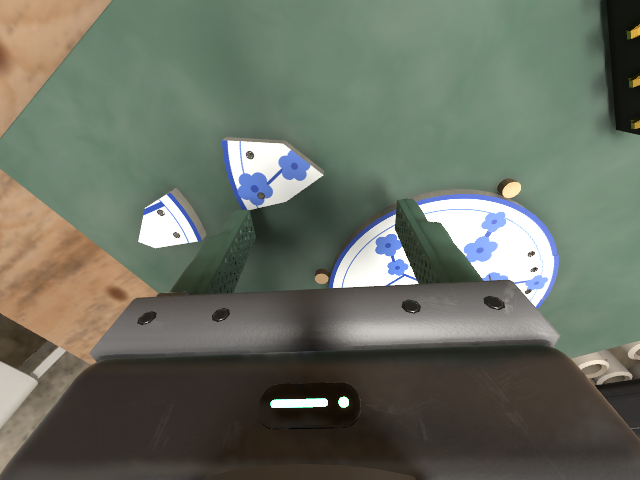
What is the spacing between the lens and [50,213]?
23.4 cm

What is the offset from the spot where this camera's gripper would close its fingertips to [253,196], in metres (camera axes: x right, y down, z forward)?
(-0.050, -0.019, 0.032)

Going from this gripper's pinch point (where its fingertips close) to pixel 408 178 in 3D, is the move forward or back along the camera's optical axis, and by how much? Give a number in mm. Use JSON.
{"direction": "forward", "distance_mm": 29}

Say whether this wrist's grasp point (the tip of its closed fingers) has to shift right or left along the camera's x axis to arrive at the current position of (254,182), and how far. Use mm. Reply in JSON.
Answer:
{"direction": "left", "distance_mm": 48}

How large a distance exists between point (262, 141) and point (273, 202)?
42 mm

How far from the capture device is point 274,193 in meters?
0.193

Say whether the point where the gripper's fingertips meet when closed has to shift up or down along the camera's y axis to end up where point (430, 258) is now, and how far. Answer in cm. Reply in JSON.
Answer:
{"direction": "down", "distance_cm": 2.0}

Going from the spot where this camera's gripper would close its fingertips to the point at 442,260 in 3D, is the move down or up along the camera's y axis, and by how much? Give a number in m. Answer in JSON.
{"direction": "down", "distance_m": 0.021}

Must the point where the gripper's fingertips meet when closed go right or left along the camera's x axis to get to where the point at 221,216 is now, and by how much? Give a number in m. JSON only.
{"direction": "left", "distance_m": 0.080}

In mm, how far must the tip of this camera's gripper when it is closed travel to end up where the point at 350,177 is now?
49

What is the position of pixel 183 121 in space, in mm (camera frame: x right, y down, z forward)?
(-90, -78, 178)

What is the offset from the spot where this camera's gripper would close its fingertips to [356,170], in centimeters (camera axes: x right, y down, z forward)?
(2.4, -3.6, 2.7)

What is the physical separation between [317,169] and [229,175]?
6.1cm

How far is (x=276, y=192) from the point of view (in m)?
0.193

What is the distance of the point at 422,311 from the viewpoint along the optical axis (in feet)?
0.224

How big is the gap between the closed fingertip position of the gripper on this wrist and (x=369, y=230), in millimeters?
56

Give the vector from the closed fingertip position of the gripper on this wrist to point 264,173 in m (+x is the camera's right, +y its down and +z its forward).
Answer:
(-0.040, -0.033, 0.022)

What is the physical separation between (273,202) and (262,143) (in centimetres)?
4.2

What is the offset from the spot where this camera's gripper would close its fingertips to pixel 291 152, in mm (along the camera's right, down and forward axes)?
(-21, -45, 14)

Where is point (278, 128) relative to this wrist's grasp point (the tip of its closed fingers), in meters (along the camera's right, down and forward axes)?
(-0.029, -0.061, 0.014)
